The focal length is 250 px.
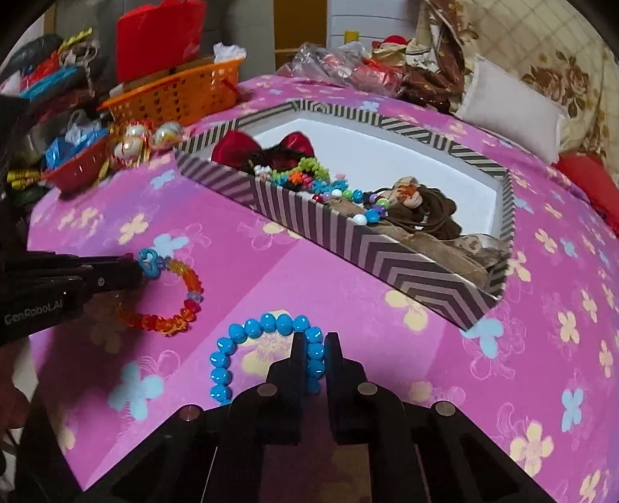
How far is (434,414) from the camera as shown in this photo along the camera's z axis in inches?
2.23

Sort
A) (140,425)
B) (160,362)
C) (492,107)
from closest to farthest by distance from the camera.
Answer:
(140,425) < (160,362) < (492,107)

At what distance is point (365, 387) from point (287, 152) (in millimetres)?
211

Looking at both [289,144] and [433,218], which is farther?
[289,144]

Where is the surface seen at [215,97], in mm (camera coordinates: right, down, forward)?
(-201, -338, 442)

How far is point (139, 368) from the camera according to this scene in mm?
111

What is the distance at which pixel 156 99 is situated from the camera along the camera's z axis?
32.6 centimetres

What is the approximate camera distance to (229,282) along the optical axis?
0.156 meters

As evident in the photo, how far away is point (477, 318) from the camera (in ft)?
0.379

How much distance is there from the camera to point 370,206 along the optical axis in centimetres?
20.3

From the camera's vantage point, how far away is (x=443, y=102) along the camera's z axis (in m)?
0.659

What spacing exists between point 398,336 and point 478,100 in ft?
3.017

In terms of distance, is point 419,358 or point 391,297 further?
point 391,297

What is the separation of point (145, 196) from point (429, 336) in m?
0.305

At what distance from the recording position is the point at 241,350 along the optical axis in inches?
4.90

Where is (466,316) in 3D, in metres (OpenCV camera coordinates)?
(0.091, 0.035, 0.121)

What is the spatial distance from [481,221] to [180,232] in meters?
0.276

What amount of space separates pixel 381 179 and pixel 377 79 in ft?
2.306

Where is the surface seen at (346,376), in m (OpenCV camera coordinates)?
(0.013, 0.044, 0.081)

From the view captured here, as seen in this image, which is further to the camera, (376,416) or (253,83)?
(253,83)

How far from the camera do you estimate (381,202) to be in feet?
0.559

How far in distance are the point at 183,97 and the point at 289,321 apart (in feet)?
1.609

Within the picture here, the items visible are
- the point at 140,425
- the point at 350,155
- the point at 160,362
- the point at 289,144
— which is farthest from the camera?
the point at 350,155
